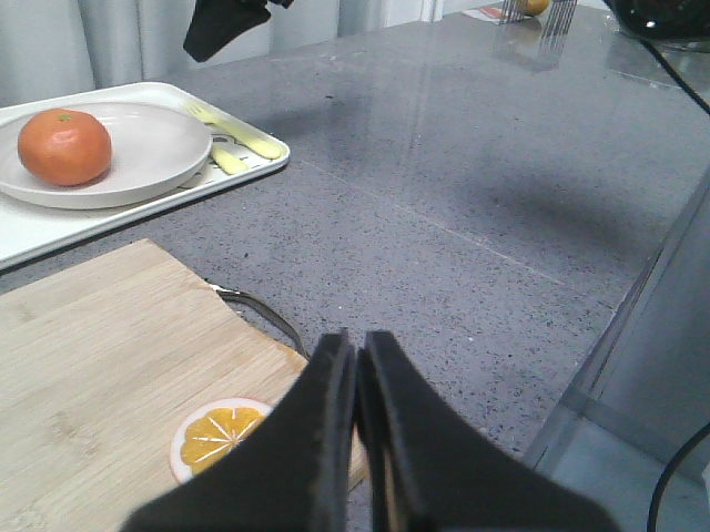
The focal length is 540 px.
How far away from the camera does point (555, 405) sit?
336 mm

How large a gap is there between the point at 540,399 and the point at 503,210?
0.758 feet

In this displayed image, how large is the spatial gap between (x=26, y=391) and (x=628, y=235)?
0.489 meters

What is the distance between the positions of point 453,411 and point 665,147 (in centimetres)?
73.6

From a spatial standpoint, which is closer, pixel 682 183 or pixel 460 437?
pixel 460 437

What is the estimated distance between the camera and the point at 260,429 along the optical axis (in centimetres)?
7.9

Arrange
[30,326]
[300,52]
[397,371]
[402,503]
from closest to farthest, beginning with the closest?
[402,503] < [397,371] < [30,326] < [300,52]

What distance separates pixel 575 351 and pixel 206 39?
0.389 meters

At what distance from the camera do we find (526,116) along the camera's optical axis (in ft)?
2.460

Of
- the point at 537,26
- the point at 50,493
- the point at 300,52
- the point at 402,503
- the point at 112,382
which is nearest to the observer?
the point at 402,503

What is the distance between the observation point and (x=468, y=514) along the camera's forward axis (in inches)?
2.24

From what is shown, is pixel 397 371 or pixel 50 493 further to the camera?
pixel 50 493

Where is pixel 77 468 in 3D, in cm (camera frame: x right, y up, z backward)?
(-13.2, -10.8, -26.1)

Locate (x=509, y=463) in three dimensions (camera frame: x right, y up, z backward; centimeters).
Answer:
(1.9, -2.8, -6.8)

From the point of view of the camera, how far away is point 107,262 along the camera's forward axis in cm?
38.7

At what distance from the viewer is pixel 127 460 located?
0.266 meters

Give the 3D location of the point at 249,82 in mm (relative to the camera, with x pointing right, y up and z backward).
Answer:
(-150, 223, -765)

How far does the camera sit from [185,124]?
57.8 cm

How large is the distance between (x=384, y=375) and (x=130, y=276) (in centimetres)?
32.0

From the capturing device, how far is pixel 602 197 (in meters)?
0.569

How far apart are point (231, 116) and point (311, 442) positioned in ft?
1.930

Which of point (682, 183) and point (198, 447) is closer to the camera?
point (198, 447)

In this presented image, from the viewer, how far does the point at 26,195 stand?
0.438m
